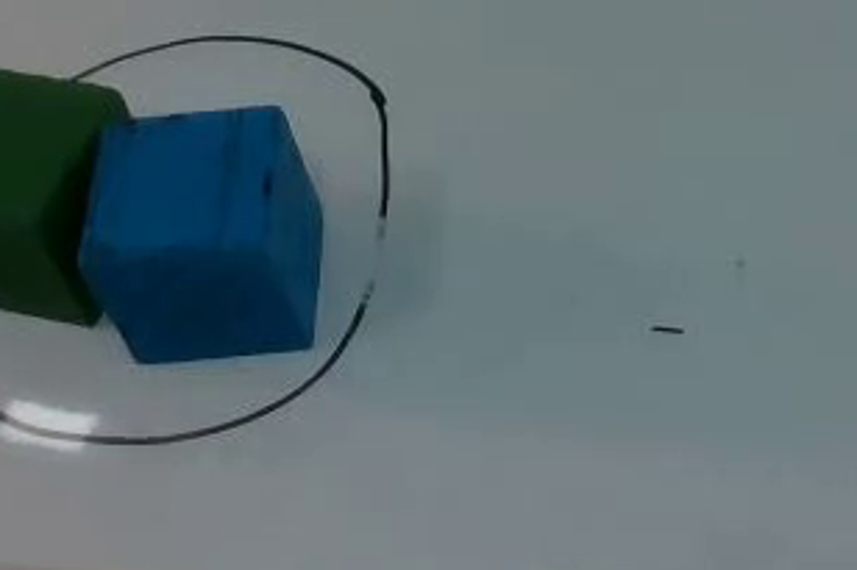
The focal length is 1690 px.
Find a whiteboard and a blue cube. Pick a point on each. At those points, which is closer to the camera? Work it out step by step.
Whiteboard: at (694, 4), depth ≈ 55.6 cm
Blue cube: at (198, 248), depth ≈ 43.3 cm
Depths: 43.3 < 55.6
Closer to the camera: blue cube
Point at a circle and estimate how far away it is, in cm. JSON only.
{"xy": [62, 387], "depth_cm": 47.3}
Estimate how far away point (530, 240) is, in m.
0.496
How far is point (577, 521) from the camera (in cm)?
43.3
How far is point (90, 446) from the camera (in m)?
0.461
